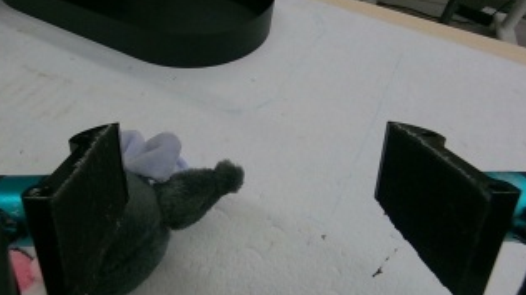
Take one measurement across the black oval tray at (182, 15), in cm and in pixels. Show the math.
Actual size ≈ 21.5 cm
Edges: (32, 15), (270, 15)
Size in the image = 270 − 32 = 238 px
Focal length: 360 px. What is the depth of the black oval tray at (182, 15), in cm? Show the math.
Depth = focal length × actual size ÷ size in the image = 360 × 21.5 ÷ 238 = 32.5 cm
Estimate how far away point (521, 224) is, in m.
0.08
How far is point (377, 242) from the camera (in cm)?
19.3
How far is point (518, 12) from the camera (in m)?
1.48
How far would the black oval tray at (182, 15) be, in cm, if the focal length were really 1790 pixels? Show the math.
Depth = focal length × actual size ÷ size in the image = 1790 × 21.5 ÷ 238 = 161.7 cm
